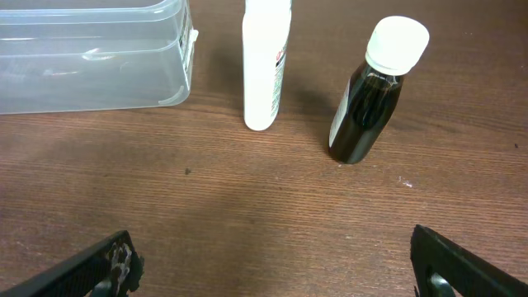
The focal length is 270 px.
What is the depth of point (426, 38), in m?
0.150
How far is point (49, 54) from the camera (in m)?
0.212
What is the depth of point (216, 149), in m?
0.236
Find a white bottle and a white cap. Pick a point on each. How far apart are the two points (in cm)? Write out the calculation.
White bottle: pixel (266, 87), depth ≈ 20.3 cm
White cap: pixel (398, 40), depth ≈ 14.9 cm
Difference across the image ≈ 7.4 cm
Depth difference = 20.3 − 14.9 = 5.4 cm
Total distance = √(difference across the image² + depth difference²) = √(7.4² + 5.4²) = 9.2 cm
